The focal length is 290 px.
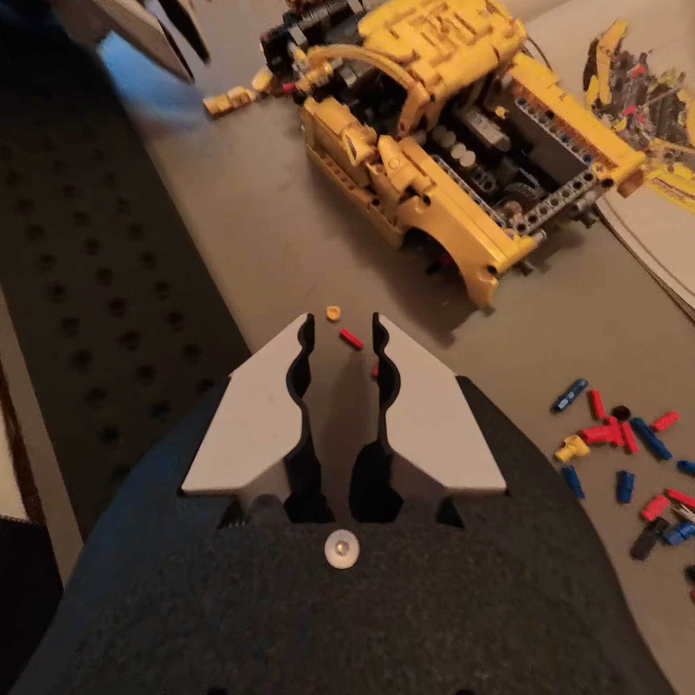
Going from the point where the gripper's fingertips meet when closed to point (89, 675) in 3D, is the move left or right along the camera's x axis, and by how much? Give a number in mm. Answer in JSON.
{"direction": "left", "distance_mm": 32}

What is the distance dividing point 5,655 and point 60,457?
7.8cm

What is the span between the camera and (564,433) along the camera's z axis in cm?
16.4

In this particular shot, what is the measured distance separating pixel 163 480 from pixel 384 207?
0.572 feet

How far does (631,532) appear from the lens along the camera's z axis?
0.152 meters

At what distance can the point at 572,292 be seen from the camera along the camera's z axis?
18.3cm

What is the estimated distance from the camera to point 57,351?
14.9cm

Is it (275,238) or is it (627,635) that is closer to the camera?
(627,635)

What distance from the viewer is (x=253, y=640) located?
4.0 cm

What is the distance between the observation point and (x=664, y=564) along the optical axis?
0.484ft

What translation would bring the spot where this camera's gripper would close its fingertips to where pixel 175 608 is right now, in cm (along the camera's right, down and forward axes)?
(-2.5, 5.4, -10.9)

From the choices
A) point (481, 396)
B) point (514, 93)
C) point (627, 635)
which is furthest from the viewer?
point (514, 93)

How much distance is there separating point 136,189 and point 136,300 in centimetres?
7.8

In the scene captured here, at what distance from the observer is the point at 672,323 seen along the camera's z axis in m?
0.177

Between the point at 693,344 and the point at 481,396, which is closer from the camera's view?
the point at 481,396

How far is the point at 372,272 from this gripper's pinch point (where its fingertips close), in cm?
5.2

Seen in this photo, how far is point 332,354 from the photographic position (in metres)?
0.176

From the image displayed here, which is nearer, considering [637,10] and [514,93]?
[514,93]

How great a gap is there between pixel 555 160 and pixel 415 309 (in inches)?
4.34

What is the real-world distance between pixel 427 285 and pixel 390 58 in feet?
0.373

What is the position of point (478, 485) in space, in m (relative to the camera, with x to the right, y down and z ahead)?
(0.028, 0.030, 0.063)

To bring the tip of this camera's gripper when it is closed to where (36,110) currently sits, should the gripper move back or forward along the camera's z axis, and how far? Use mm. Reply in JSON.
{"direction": "forward", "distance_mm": 37}

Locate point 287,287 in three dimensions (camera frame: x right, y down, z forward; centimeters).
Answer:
(-3.8, -3.8, 18.6)

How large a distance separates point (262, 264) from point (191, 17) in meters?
0.158

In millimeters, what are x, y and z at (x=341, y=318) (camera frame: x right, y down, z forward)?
(-4, -18, 181)

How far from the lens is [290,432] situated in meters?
0.075

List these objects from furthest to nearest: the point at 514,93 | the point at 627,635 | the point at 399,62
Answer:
the point at 514,93 > the point at 399,62 > the point at 627,635
